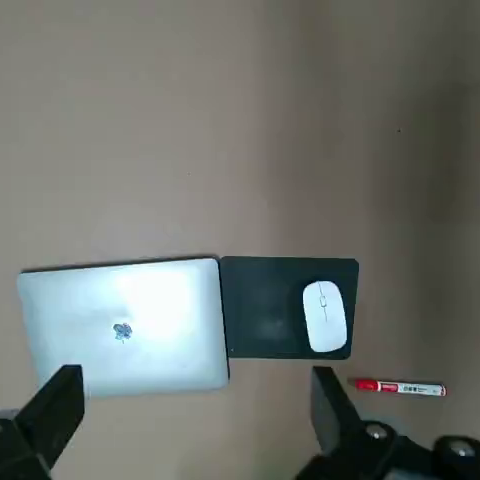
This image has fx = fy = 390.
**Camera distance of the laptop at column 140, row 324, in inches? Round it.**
23 in or so.

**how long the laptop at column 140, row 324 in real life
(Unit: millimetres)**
I'd put the laptop at column 140, row 324 at 304 mm.

